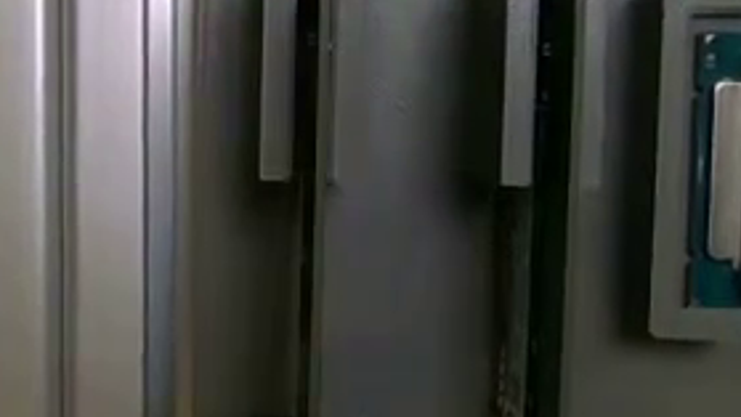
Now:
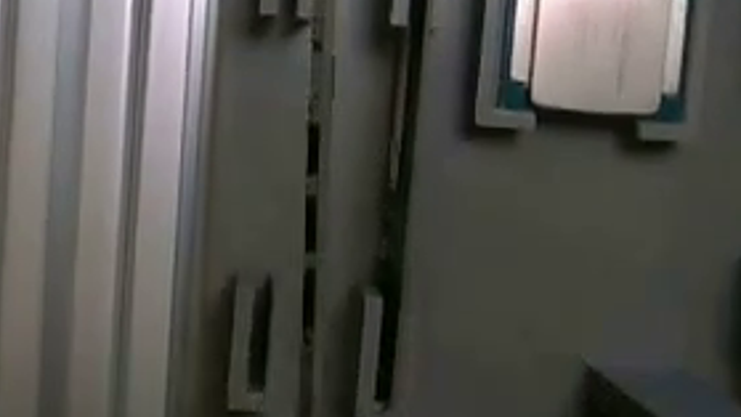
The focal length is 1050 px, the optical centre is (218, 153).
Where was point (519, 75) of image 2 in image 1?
[723, 248]
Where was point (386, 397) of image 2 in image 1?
out of view
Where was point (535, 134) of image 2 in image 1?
out of view
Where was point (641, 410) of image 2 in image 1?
out of view
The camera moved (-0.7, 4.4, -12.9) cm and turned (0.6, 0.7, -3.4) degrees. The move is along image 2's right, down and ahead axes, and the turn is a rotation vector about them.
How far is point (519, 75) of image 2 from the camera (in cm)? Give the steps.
In image 1: (723, 248)
Lens distortion: small
With the camera's turn undone = (723, 248) rotated by (-0.6, -0.7, 3.4) degrees = (701, 288)
Disparity in y = 288 − 75 = 213 px
Pixels from centre = 288 − 153 = 135 px
Depth = (focal length × move down − pixels from centre × move ahead) ÷ disparity = (1050 × 4.4 − 135 × (-12.9)) ÷ 213 = (4620 − (-1741.5)) ÷ 213 = 6361.5 ÷ 213 = 29.9 cm
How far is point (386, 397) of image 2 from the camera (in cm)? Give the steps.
In image 1: out of view, so can't triangulate
Depth by eye ≈ 29.6 cm
